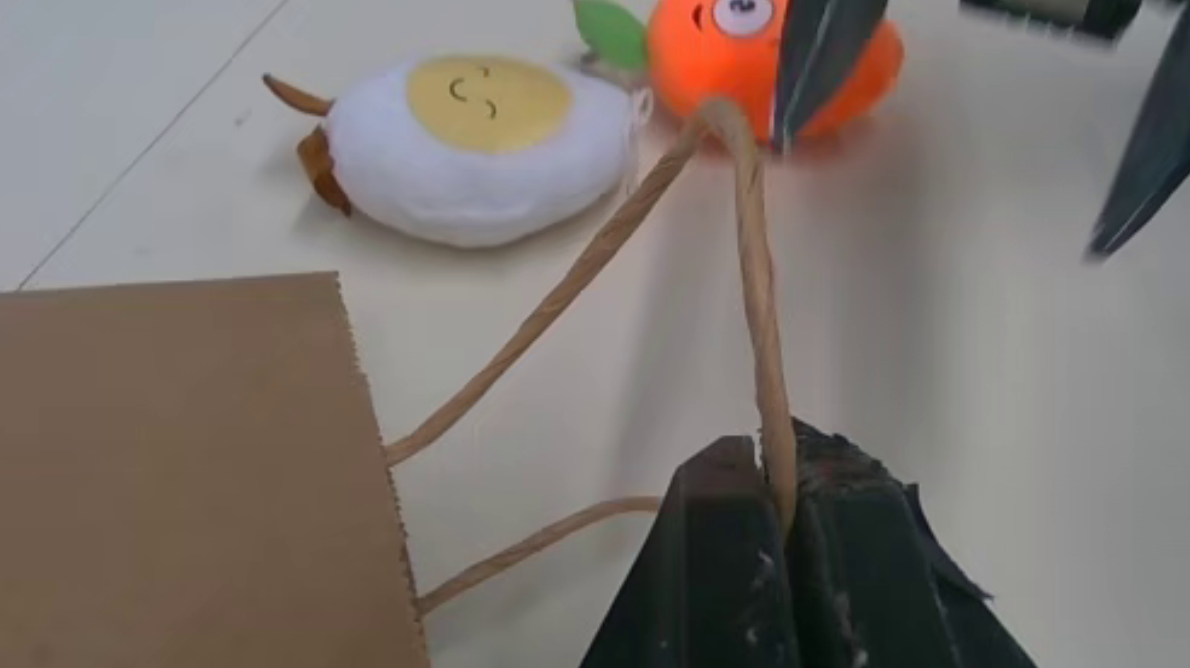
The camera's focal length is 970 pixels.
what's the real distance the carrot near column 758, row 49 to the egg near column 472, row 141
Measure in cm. 10.3 cm
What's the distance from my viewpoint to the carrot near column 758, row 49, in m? 0.315 m
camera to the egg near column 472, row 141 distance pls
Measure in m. 0.271 m
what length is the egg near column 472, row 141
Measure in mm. 101 mm
